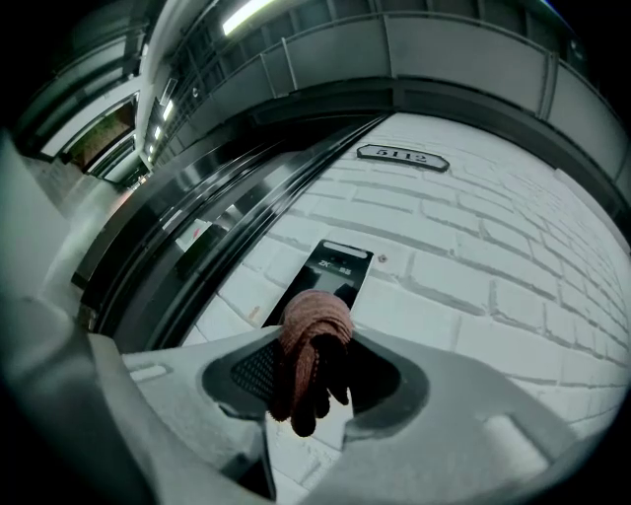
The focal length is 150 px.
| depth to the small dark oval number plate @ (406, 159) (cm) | 32.8 |
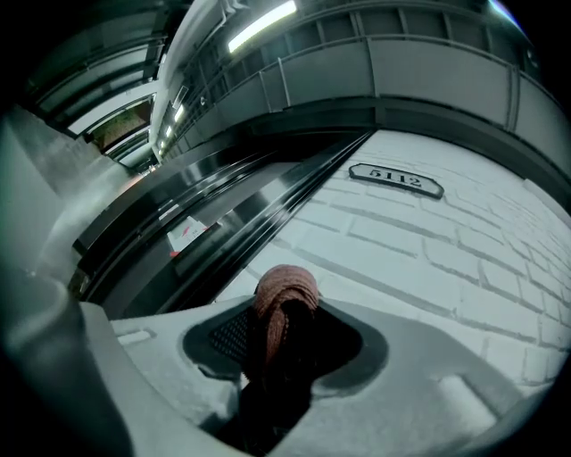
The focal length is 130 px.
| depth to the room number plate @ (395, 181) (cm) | 28.0 |
